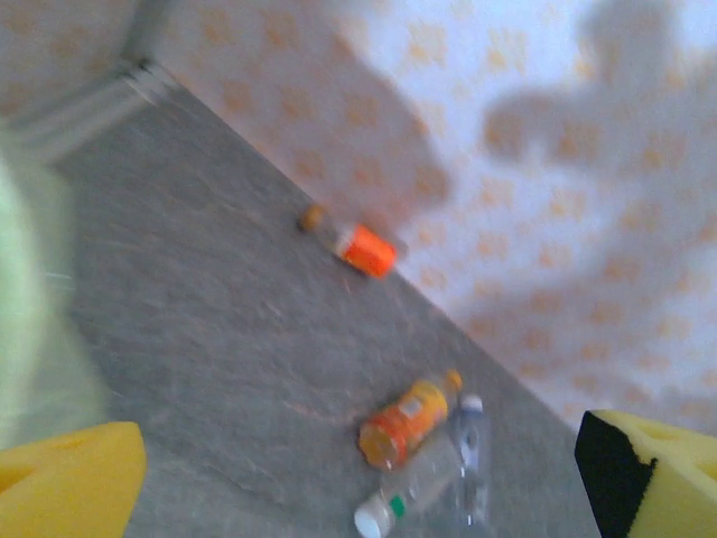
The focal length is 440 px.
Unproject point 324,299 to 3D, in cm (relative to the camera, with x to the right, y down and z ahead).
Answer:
(-4.1, 4.3, 63.4)

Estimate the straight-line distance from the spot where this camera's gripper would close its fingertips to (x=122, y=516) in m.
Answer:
0.050

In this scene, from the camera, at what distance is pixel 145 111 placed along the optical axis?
22.62 inches

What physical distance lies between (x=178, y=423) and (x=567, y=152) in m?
0.554

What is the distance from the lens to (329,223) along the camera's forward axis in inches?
27.70

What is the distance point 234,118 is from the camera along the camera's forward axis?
0.662m

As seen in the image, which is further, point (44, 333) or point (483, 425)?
point (483, 425)

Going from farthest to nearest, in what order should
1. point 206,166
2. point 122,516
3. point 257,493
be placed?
point 206,166 → point 257,493 → point 122,516

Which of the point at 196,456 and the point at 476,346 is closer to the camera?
the point at 196,456

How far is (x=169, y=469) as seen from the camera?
418 mm

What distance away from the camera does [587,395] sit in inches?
33.33

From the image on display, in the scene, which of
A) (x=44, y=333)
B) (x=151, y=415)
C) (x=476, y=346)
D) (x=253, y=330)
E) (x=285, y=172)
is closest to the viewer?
(x=44, y=333)

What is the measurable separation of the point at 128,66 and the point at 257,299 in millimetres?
380

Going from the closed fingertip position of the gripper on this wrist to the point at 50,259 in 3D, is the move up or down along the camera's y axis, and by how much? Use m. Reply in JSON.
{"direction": "up", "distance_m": 0.038}

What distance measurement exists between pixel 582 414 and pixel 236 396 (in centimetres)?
73.0

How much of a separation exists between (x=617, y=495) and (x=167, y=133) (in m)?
0.624

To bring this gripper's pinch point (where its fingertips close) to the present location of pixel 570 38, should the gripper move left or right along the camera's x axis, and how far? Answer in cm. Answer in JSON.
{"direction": "right", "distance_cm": 23.6}

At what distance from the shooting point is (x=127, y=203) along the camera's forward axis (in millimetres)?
504

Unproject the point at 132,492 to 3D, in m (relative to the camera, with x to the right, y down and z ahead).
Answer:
(-0.046, 0.047, 0.092)

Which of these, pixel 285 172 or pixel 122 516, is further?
pixel 285 172

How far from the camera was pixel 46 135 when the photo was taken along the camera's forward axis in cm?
49.0

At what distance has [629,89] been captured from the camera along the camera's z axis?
49.1 cm

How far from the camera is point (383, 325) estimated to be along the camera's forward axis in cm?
68.9

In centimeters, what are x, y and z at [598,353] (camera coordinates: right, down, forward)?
(43.1, 14.6, 76.8)

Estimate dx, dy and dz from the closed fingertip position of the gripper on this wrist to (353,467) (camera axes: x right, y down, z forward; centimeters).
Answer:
(-0.1, 21.1, 45.3)

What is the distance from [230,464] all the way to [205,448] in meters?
0.031

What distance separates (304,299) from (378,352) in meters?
0.141
